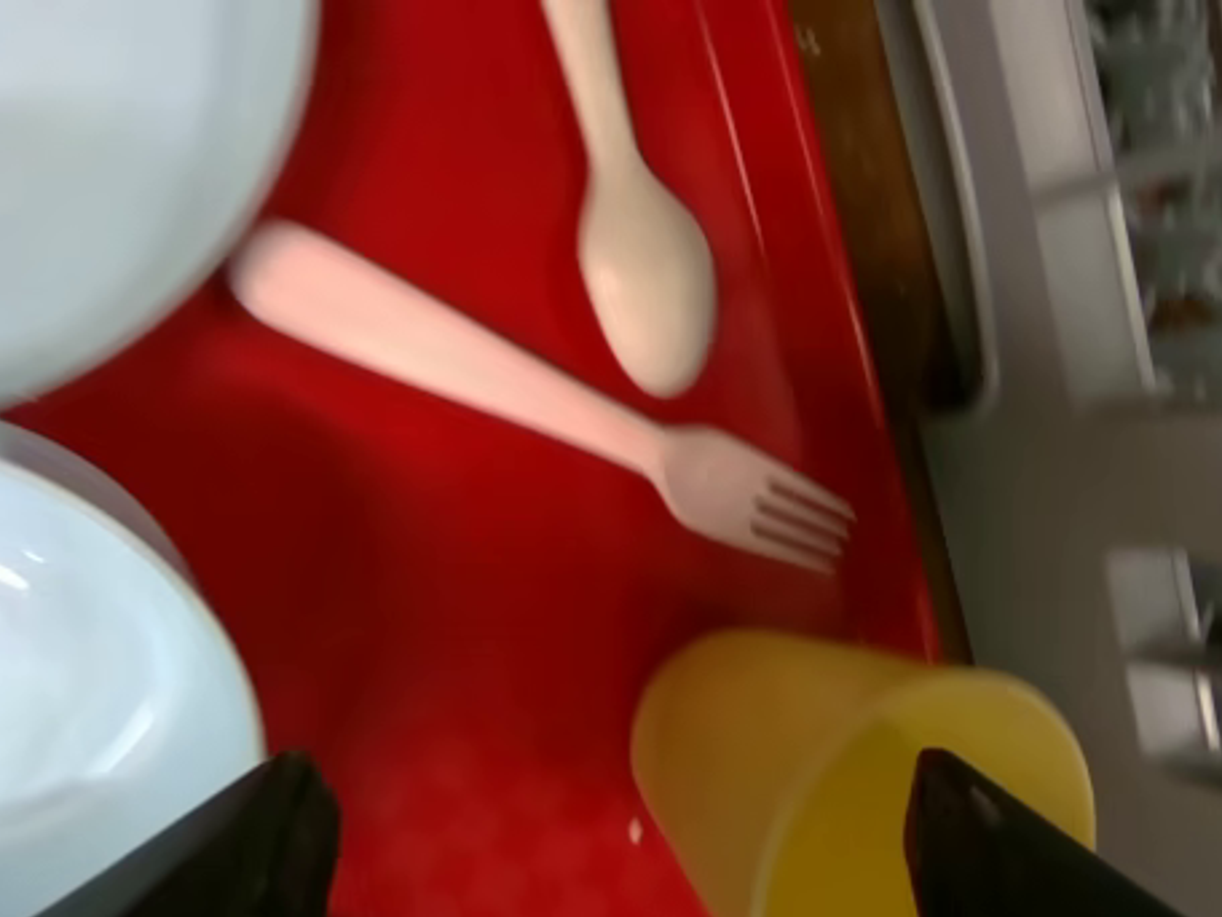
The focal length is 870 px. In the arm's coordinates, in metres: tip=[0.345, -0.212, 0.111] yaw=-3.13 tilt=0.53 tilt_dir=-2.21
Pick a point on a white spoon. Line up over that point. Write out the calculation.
White spoon: at (649, 269)
Where the gripper would land: (452, 609)
Error right in the picture: about 0.045 m
Error up in the picture: about 0.080 m
Picture right, in the arm's axes = (cos(yaw), sin(yaw)) = (cos(-3.13), sin(-3.13)) = (-1.000, -0.012)
Picture up, in the arm's axes = (-sin(yaw), cos(yaw)) = (0.012, -1.000)
Move = error right * picture right + error up * picture up = 0.045 * (-1.000, -0.012) + 0.080 * (0.012, -1.000) = (-0.044, -0.081) m
New position = tip + move = (0.345, -0.212) + (-0.044, -0.081) = (0.301, -0.293) m
Length of the move = sqrt((-0.044)^2 + (-0.081)^2) = 0.092 m
Lined up before moving (within 0.02 m)? 0.092 >= 0.02, so no
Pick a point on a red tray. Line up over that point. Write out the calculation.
Red tray: at (456, 580)
Where the gripper would land: (452, 609)
Error right in the picture: about 0.001 m
Error up in the picture: about 0.006 m
Picture right, in the arm's axes = (cos(yaw), sin(yaw)) = (cos(-3.13), sin(-3.13)) = (-1.000, -0.012)
Picture up, in the arm's axes = (-sin(yaw), cos(yaw)) = (0.012, -1.000)
Move = error right * picture right + error up * picture up = 0.001 * (-1.000, -0.012) + 0.006 * (0.012, -1.000) = (-0.001, -0.006) m
New position = tip + move = (0.345, -0.212) + (-0.001, -0.006) = (0.344, -0.218) m
Length of the move = sqrt((-0.001)^2 + (-0.006)^2) = 0.006 m
Lined up before moving (within 0.02 m)? 0.006 < 0.02, so yes
